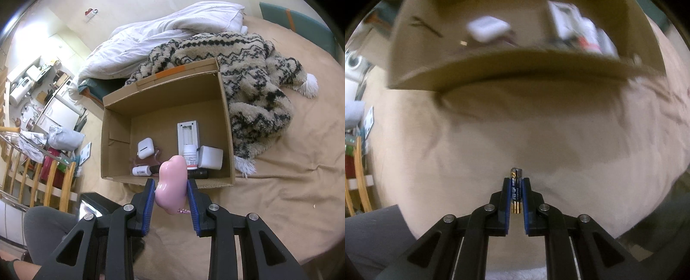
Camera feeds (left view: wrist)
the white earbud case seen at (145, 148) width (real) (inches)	1.8
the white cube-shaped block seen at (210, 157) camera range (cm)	24.5
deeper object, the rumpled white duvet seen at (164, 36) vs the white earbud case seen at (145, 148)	rumpled white duvet
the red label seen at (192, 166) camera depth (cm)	25.0
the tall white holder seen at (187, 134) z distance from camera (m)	0.291
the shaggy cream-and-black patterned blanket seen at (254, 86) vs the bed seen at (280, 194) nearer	bed
